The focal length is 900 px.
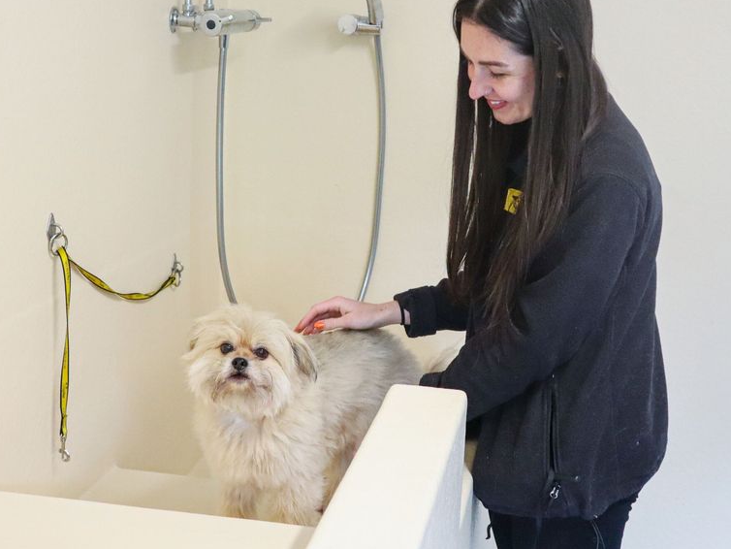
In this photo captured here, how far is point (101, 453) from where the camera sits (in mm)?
1938

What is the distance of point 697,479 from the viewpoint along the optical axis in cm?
237

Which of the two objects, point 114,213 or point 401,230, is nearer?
point 114,213

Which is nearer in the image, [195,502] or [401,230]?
[195,502]

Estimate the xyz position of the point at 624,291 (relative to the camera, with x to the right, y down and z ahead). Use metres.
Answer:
(0.37, 0.02, 1.28)

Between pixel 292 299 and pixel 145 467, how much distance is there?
0.60m

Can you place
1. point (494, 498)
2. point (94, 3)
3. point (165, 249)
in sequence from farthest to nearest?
1. point (165, 249)
2. point (94, 3)
3. point (494, 498)

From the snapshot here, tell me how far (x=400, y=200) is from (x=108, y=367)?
2.85 feet

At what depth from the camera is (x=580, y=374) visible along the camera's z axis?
1.31m

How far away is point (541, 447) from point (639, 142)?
46cm

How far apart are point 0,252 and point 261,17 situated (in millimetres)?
1056

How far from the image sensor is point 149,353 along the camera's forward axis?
7.02 ft

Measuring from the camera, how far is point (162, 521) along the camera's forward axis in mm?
1271

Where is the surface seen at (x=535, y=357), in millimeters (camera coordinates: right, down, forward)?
(240, 117, 1271)

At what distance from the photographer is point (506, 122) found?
4.52 feet

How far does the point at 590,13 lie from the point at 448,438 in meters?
0.63

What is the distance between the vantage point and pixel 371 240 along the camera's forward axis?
7.79 ft

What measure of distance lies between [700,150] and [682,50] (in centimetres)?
24

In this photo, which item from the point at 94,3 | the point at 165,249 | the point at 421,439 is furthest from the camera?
the point at 165,249

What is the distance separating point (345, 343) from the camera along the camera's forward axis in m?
1.82

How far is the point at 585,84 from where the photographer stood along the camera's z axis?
4.06 feet

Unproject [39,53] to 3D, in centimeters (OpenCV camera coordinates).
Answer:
(-55, -37, 152)

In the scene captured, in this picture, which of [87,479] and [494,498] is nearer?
[494,498]
